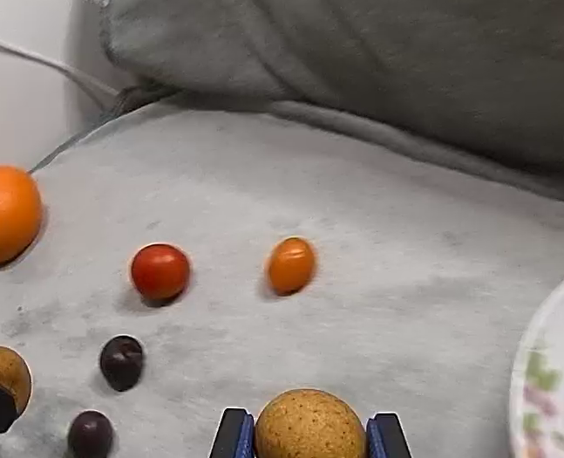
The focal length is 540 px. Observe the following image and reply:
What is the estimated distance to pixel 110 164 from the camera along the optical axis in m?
0.42

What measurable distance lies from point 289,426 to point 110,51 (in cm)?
39.3

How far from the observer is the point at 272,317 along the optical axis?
0.862ft

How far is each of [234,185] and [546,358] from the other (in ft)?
0.76

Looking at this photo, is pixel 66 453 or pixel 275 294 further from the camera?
pixel 275 294

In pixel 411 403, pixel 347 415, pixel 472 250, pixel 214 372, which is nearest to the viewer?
pixel 347 415

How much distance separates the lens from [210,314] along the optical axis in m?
0.27

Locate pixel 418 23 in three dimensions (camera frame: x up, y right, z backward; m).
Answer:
(0.119, 0.076, -0.285)

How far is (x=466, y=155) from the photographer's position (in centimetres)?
32.9

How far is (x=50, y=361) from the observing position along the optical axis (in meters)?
0.27

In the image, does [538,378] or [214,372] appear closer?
[538,378]

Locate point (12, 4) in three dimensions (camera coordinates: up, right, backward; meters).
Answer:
(0.197, -0.228, -0.389)

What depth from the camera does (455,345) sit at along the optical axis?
0.23 metres

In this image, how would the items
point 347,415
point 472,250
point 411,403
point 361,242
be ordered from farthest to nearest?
1. point 361,242
2. point 472,250
3. point 411,403
4. point 347,415

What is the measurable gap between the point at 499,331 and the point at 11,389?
0.21m

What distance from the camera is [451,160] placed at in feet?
1.09

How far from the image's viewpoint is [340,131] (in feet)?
1.26

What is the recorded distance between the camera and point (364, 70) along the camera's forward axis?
33.7 cm

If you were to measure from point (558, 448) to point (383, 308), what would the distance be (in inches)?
4.41

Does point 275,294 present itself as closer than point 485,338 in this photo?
No

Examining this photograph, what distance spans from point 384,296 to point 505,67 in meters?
0.14

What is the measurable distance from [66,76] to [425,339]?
0.40 metres

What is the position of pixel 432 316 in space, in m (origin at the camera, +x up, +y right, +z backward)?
(-0.040, 0.071, -0.243)
